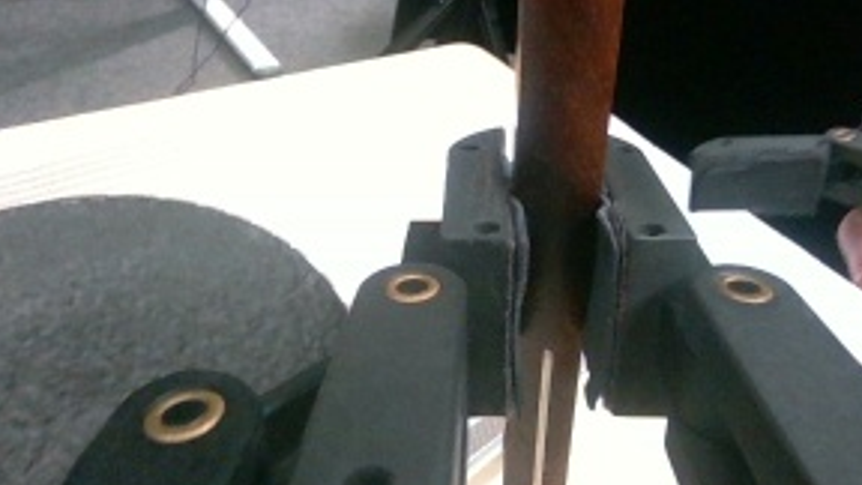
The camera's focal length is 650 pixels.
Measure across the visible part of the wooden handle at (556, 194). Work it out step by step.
Physical span ≈ 1.2 cm
Endpoints: (511, 192), (601, 197)
Span in the image = √((601 - 511)² + (197 - 192)²) = 90 px
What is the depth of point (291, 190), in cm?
39.3
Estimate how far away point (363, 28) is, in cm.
197.0
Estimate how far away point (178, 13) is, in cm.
173.7
